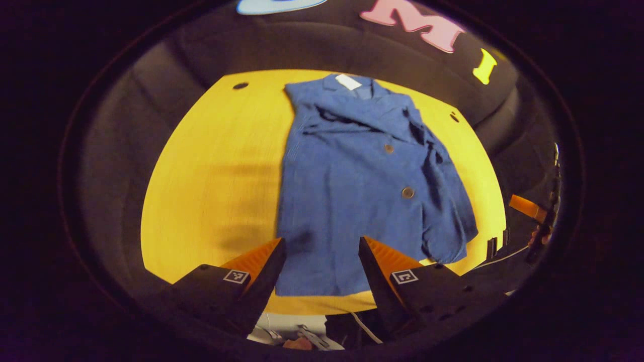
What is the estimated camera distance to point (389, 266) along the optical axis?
8.7cm

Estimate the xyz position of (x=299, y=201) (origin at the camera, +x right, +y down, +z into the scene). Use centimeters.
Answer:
(-3.4, 2.7, 22.9)

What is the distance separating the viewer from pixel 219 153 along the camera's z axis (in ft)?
0.886

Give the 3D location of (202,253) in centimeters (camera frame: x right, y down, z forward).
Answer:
(-20.2, 13.0, 18.9)

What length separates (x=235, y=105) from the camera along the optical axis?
34.2 centimetres

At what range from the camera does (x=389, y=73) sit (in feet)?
1.364

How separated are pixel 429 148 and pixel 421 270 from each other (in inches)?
11.68

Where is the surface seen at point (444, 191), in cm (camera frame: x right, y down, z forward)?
(21.7, 1.3, 22.9)

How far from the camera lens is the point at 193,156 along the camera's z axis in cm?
26.5

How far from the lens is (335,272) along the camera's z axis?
0.624 ft

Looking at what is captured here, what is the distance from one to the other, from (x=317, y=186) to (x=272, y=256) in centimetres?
14.8

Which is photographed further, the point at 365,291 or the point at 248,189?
the point at 248,189

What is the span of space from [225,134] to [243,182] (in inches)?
6.02

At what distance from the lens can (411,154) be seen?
10.60 inches

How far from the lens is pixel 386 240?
20.6 centimetres

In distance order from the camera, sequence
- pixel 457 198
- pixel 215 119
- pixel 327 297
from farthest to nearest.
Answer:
pixel 215 119 → pixel 457 198 → pixel 327 297

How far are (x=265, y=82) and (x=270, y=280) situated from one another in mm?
559

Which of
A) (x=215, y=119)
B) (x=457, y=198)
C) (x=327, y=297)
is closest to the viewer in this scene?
(x=327, y=297)

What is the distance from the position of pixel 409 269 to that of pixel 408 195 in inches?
7.29

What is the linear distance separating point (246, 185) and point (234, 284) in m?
0.213

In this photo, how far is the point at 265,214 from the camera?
0.229m

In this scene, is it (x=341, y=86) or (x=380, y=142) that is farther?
(x=341, y=86)

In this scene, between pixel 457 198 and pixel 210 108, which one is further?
pixel 210 108
